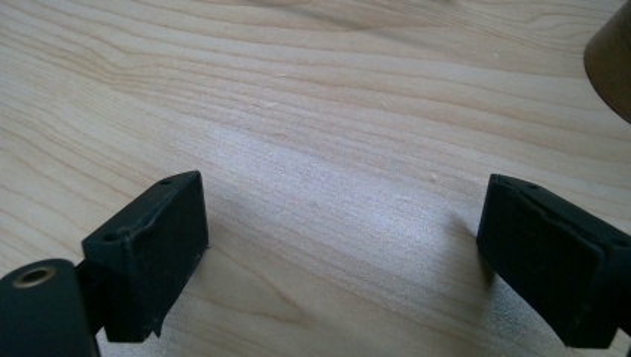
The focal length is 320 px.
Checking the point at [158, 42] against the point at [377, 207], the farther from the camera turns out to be the point at [158, 42].
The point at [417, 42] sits 13.7 centimeters from the camera.
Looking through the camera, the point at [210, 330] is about 8.9 centimeters away.
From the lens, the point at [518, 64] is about 13.2 centimeters away.
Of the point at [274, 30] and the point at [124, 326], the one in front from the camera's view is the point at [124, 326].
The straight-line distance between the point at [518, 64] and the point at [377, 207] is 9.0 centimeters.
